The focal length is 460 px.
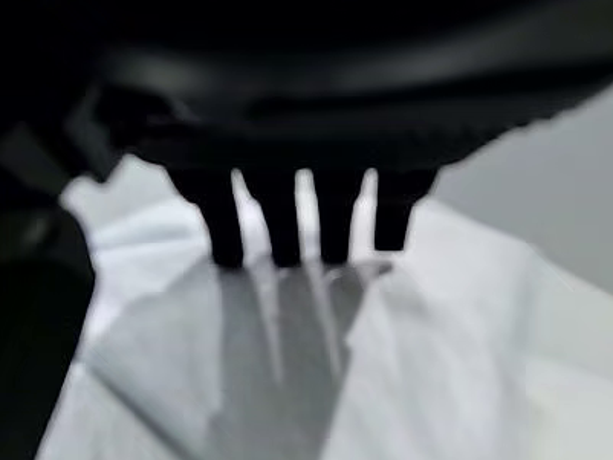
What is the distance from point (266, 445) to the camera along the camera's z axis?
0.507ft

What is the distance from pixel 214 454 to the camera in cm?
15.0

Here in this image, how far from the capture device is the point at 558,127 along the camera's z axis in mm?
400

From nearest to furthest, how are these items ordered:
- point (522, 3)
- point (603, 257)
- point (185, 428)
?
point (522, 3) < point (185, 428) < point (603, 257)

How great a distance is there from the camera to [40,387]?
0.069m

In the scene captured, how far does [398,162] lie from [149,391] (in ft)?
0.431

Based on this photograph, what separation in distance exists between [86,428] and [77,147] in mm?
129

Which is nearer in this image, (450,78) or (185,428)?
(450,78)

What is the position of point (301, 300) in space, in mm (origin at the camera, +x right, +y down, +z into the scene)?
(-2, 30, 196)

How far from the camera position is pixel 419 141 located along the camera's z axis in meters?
0.072

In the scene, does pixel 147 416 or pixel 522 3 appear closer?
pixel 522 3

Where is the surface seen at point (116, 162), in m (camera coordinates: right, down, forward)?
(-0.030, -0.010, 0.077)

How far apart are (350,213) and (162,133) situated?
0.297ft

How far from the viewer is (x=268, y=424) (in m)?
0.160

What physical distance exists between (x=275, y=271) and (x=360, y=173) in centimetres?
8.4

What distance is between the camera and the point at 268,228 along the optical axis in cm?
18.3

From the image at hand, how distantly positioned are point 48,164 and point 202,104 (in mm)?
24

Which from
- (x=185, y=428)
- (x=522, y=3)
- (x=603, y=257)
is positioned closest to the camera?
(x=522, y=3)

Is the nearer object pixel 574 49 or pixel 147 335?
pixel 574 49

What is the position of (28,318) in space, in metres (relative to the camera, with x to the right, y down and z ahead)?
(-0.039, 0.013, 0.066)

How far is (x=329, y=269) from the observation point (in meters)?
0.201

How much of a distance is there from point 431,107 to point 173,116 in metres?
0.035

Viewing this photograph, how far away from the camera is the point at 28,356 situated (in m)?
0.066
